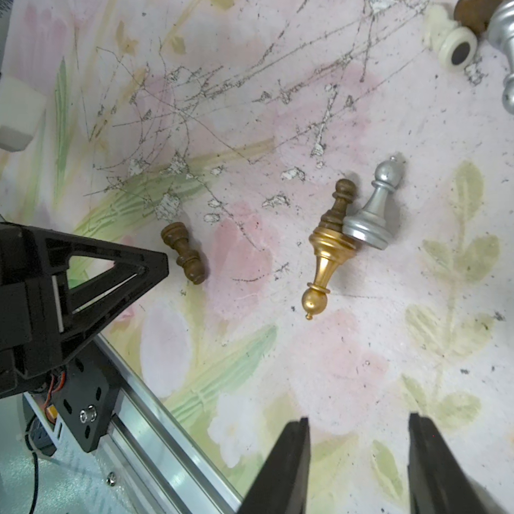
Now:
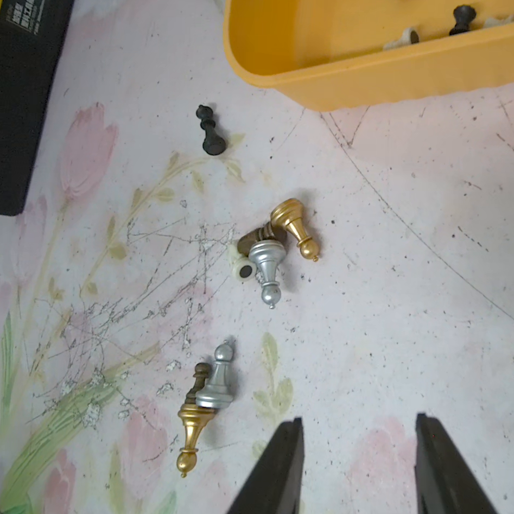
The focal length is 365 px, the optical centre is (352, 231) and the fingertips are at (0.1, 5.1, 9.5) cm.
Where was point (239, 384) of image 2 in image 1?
[401, 224]
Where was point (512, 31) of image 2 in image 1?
out of view
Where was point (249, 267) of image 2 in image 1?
[467, 48]
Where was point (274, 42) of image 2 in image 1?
out of view
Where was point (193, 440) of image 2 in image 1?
[325, 277]
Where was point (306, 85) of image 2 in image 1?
out of view
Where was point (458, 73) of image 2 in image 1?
out of view
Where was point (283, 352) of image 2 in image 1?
[492, 197]
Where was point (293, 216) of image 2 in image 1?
out of view
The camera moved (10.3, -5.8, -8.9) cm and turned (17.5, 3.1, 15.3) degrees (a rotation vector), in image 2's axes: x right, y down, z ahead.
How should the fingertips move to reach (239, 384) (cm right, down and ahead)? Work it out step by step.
Match in image 1: (401, 224)
Lens distortion: small
With the camera's turn undone = (401, 224) rotated by (-17.5, -3.1, -15.3) degrees = (394, 326)
Shift in x = 394 - 239 = 155 px
Pixels from centre = 394 - 352 = 42 px
Depth = (focal length · move right - pixels from centre · move ahead) / shift = (365 · 10.3 - 42 · (-8.9)) / 155 = (3759.5 - (-373.8)) / 155 = 4133.3 / 155 = 26.7 cm
Right of the camera ≈ -8.3 cm
Down from the camera ≈ 10.4 cm
From the fingertips = (right, down, depth) - fingertips = (-8.3, 10.4, 26.7) - (0.1, 5.1, 9.5) = (-8.4, 5.3, 17.2) cm
Between the fingers? no
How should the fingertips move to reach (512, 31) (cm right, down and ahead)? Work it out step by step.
Match in image 1: out of view, so can't triangulate
Depth ≈ 14.9 cm
Right of the camera ≈ 6.5 cm
Down from the camera ≈ -7.6 cm
From the fingertips = (right, down, depth) - fingertips = (6.5, -7.6, 14.9) - (0.1, 5.1, 9.5) = (6.4, -12.7, 5.4) cm
Between the fingers? no
